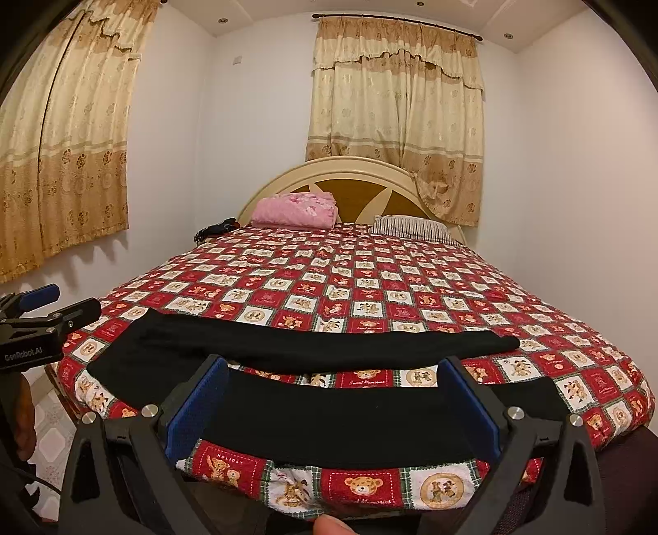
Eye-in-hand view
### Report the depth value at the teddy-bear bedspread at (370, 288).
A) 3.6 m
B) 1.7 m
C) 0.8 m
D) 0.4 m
C

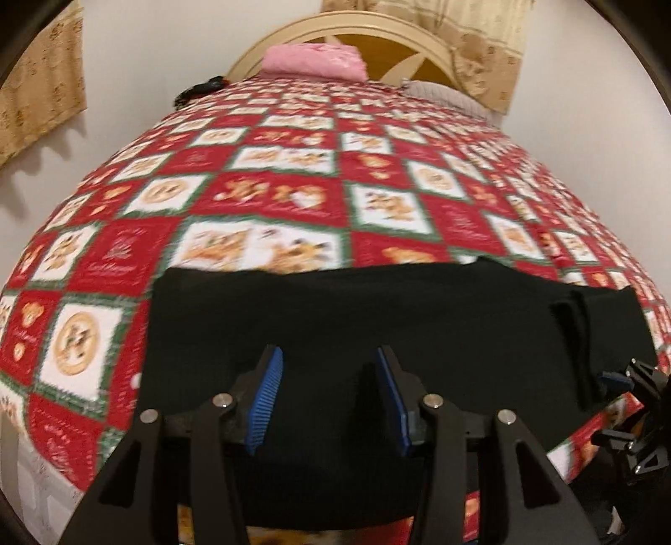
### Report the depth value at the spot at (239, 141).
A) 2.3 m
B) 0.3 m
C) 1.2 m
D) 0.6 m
B

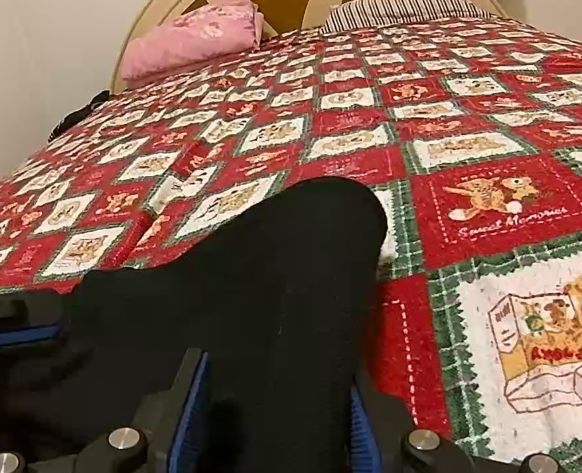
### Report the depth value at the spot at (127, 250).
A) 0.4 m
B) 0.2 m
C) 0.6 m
A

